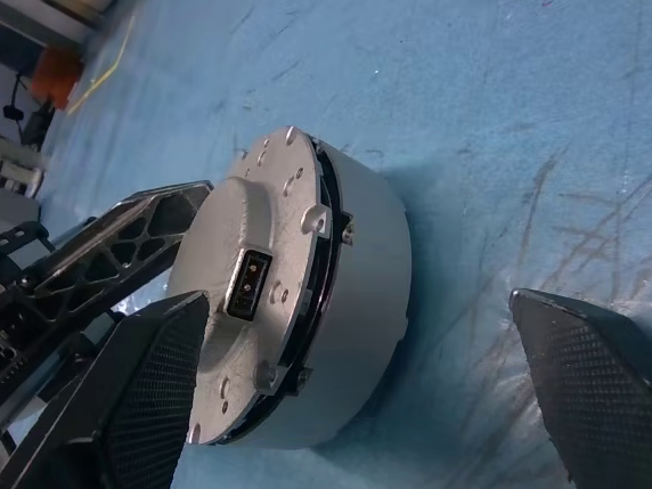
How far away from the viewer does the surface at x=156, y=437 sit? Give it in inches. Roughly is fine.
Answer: 3
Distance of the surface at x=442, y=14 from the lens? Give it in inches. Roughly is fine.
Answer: 6
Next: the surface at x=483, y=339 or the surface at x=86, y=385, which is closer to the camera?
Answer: surface at x=86, y=385
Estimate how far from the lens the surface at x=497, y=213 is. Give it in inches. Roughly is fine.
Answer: 5
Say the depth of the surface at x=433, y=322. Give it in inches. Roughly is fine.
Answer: 5
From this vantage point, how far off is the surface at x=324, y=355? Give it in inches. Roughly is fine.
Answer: 4
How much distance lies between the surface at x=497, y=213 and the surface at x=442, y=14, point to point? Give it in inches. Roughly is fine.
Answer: 3
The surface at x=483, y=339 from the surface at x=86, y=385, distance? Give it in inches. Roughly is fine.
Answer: 4
